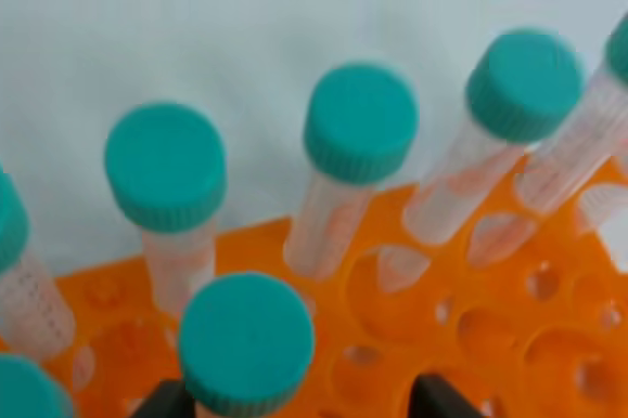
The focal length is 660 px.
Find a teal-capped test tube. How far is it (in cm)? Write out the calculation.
Position in the image: (244, 340)
Edge pixels: (227, 275), (265, 417)
Apparent size = √((265 - 227)² + (417 - 275)²) = 147 px
Physical size ≈ 2.0 cm
Depth = focal length × physical size / apparent size = 660 × 2.0 / 147 = 9.0 cm
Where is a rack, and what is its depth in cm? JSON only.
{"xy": [476, 326], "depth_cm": 18.3}
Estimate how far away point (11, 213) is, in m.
0.102
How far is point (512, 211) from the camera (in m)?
0.201
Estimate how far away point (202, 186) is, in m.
0.113
